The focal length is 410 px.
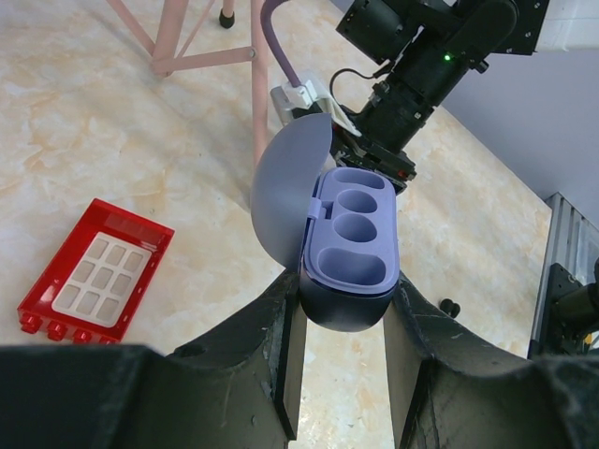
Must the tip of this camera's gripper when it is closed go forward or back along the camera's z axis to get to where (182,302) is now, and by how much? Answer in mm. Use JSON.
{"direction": "forward", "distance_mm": 202}

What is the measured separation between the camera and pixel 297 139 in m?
0.117

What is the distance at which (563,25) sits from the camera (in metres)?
0.285

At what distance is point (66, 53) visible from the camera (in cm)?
42.9

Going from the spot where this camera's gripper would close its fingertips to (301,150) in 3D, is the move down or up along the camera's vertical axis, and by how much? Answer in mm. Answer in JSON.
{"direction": "up", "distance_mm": 40}

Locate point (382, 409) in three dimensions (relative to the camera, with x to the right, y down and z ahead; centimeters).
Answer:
(7.9, 17.5, 37.6)

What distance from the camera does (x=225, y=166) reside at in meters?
0.442

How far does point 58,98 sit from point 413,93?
1.081 ft

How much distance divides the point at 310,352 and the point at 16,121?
0.326m

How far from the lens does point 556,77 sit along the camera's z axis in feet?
2.157

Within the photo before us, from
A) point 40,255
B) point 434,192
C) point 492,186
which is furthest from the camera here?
point 492,186

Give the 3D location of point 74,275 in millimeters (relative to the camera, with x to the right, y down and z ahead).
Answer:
(-170, 39, 325)

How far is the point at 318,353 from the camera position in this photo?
14.89 inches

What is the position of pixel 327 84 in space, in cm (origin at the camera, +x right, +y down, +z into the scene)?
(4.2, -20.9, 60.2)

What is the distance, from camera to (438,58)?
34.0cm

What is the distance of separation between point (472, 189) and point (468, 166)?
0.174 ft

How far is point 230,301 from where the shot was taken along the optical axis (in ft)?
1.209

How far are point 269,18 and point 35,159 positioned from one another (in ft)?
0.747

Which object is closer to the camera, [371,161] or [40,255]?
[40,255]

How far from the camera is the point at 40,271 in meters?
0.319

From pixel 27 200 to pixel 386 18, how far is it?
0.325m

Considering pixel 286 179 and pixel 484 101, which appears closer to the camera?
pixel 286 179

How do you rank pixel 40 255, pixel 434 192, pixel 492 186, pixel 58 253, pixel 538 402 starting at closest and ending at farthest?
1. pixel 538 402
2. pixel 58 253
3. pixel 40 255
4. pixel 434 192
5. pixel 492 186

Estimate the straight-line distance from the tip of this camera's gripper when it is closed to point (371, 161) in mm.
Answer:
256

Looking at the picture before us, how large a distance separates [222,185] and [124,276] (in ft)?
0.441

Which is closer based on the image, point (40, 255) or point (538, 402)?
point (538, 402)

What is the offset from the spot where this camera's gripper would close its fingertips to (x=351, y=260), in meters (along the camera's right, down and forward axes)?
(-0.002, -0.009, -0.037)
